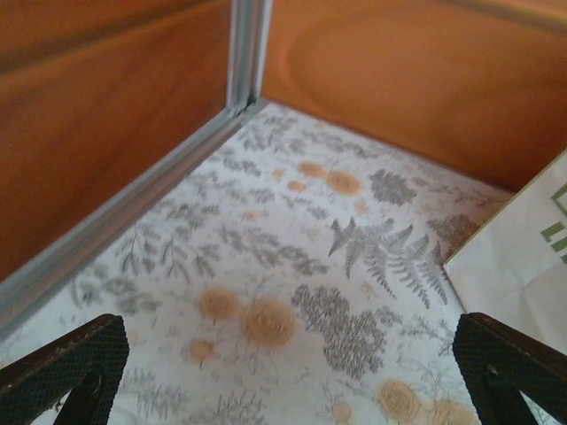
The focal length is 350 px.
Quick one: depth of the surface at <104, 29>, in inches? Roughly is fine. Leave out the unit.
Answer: 11
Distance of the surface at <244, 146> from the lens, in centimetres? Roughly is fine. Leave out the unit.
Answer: 42
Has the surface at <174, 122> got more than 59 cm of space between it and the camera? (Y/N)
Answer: N
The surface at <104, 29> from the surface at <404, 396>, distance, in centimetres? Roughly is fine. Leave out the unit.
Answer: 37
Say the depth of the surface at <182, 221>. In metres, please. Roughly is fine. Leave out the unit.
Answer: 0.32
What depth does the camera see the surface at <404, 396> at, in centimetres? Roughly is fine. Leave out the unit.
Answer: 24
